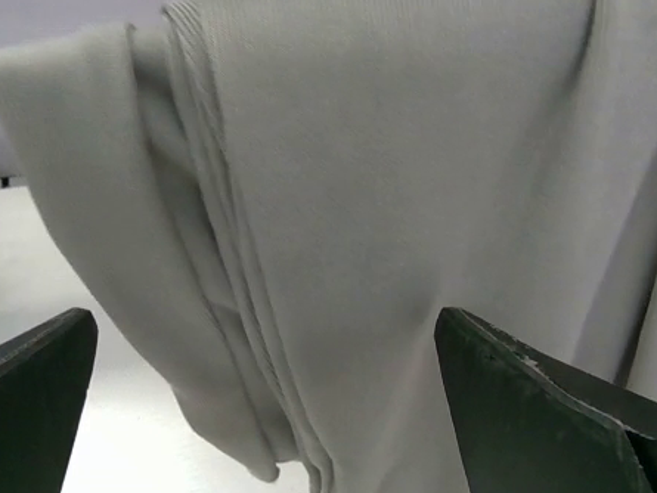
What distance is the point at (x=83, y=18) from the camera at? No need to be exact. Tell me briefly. I'd estimate 0.59 metres.
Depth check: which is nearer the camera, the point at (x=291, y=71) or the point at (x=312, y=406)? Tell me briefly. The point at (x=291, y=71) is closer to the camera.
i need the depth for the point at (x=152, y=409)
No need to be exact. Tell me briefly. That's 0.46 metres.
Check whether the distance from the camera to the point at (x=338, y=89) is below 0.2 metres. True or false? true
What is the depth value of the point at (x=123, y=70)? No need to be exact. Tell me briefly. Roughly 0.10 metres.
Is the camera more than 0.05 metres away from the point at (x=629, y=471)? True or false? true
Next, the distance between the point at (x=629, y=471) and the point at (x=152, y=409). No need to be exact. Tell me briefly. 0.44 metres
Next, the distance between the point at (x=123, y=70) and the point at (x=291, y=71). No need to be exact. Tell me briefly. 0.03 metres or so.
